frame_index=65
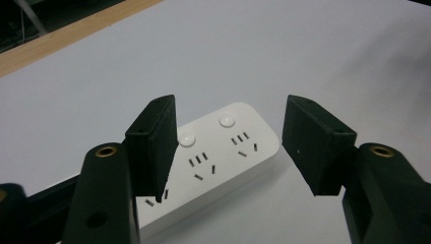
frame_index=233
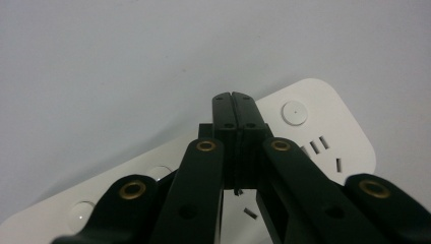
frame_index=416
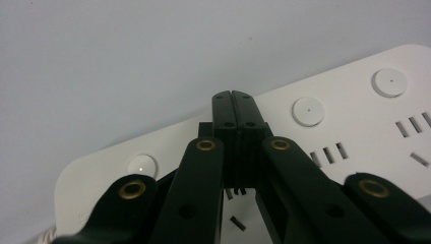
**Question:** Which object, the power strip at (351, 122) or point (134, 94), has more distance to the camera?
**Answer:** point (134, 94)

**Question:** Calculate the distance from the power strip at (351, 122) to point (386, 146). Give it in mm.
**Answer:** 19 millimetres

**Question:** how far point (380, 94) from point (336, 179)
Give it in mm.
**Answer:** 49 millimetres

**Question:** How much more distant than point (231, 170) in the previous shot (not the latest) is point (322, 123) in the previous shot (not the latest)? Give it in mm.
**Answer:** 44 millimetres

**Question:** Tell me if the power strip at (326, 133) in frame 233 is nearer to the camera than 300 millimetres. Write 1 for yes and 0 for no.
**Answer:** 1

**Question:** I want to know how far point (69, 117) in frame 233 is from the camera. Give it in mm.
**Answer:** 161 millimetres

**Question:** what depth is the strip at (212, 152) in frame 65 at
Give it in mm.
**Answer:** 196 millimetres

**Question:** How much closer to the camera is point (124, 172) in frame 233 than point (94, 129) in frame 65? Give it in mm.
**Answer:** 130 millimetres

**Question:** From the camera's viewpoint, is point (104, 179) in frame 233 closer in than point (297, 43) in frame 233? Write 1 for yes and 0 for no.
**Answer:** 1

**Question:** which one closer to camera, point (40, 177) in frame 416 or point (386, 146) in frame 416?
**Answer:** point (386, 146) in frame 416

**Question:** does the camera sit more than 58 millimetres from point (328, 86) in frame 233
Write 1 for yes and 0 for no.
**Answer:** 1

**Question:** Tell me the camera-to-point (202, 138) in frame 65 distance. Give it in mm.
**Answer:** 205 millimetres

